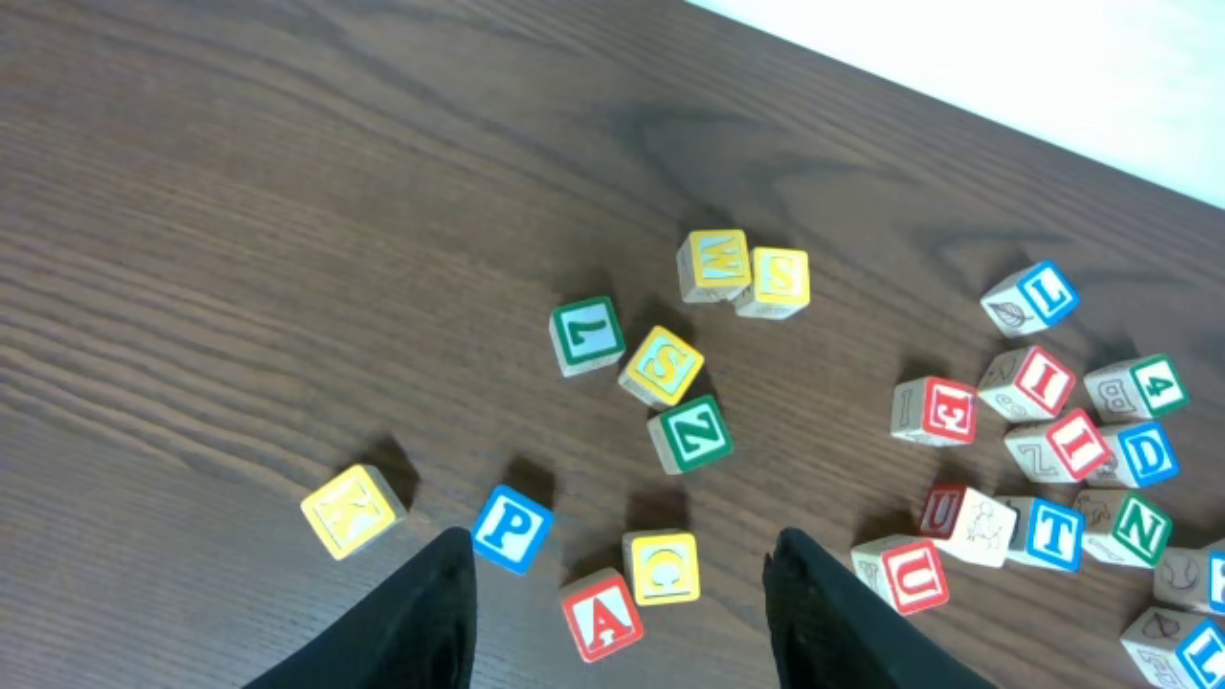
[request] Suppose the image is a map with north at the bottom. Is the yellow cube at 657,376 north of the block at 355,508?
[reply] no
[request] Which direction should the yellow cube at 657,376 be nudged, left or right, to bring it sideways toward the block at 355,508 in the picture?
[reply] left
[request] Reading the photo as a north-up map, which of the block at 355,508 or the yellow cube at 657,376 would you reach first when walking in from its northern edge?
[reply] the yellow cube
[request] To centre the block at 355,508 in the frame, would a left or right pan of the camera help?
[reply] left
